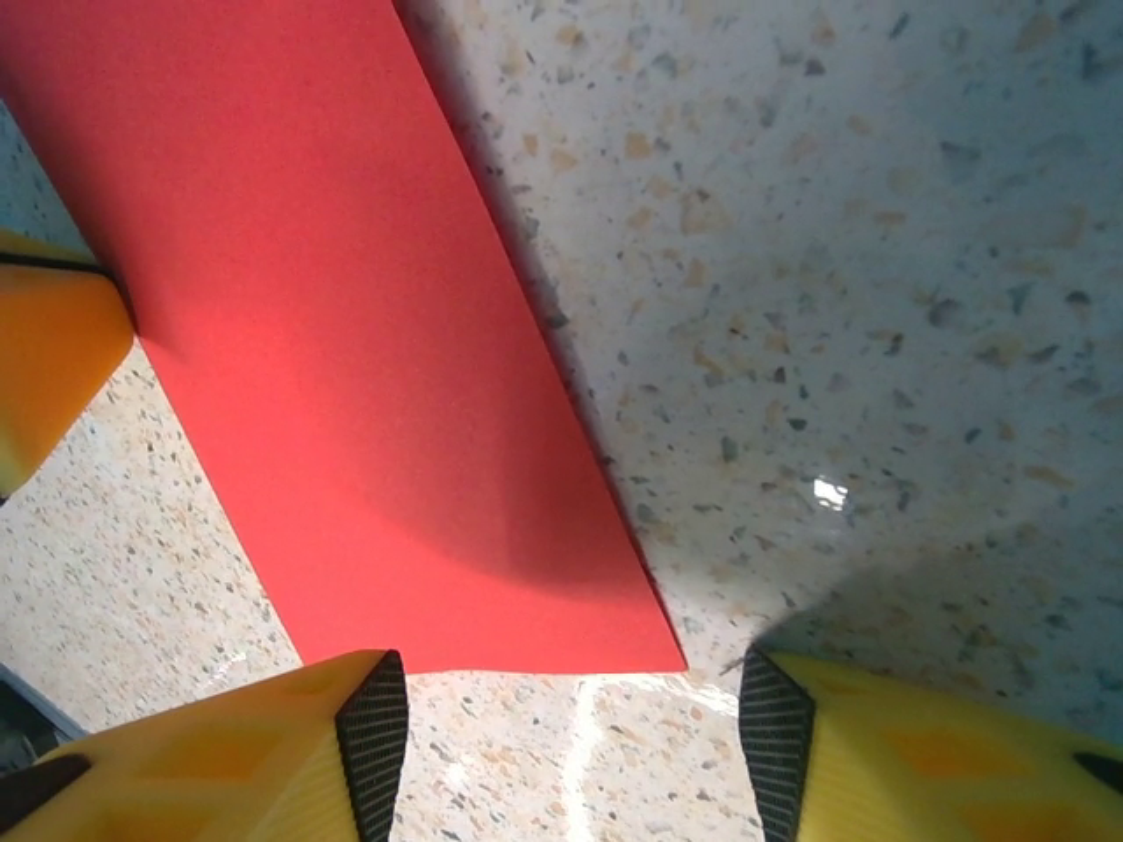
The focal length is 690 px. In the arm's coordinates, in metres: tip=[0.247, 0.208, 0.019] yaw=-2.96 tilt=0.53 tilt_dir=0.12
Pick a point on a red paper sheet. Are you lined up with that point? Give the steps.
Red paper sheet: at (255, 158)
Going straight down, the gripper lands at: (615, 629)
Error right in the picture: about -0.061 m
Error up in the picture: about 0.065 m
Picture right, in the arm's axes = (cos(yaw), sin(yaw)) = (cos(-2.96), sin(-2.96)) = (-0.984, -0.181)
Picture up, in the arm's axes = (-sin(yaw), cos(yaw)) = (0.181, -0.984)
Move = error right * picture right + error up * picture up = -0.061 * (-0.984, -0.181) + 0.065 * (0.181, -0.984) = (0.072, -0.053) m
Goal = tip + move = (0.247, 0.208) + (0.072, -0.053) = (0.319, 0.155) m
Distance to move = sqrt(0.072^2 + (-0.053)^2) = 0.089 m
Lined up (within 0.02 m)? 0.089 >= 0.02, so no
